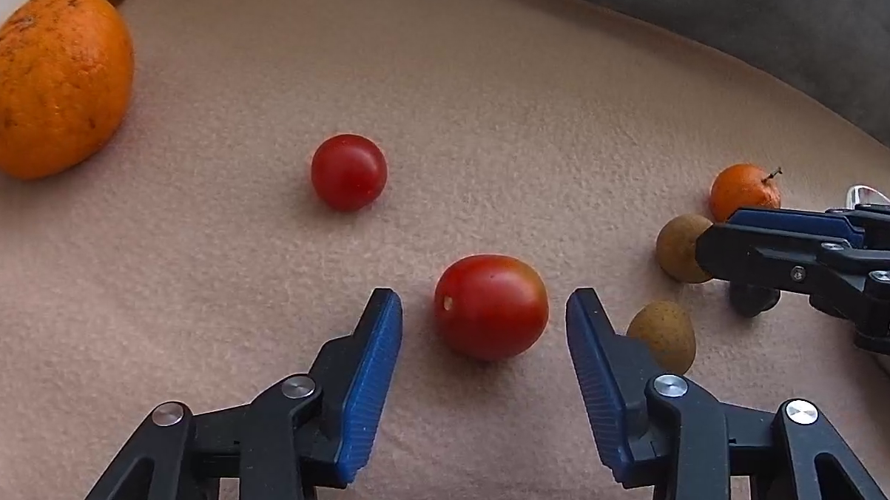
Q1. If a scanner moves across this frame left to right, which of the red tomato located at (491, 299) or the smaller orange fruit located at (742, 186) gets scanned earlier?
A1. the red tomato

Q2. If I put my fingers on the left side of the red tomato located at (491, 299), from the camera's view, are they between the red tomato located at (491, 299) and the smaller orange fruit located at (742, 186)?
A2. no

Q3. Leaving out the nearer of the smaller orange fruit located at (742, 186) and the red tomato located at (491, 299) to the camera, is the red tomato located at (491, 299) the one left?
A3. no

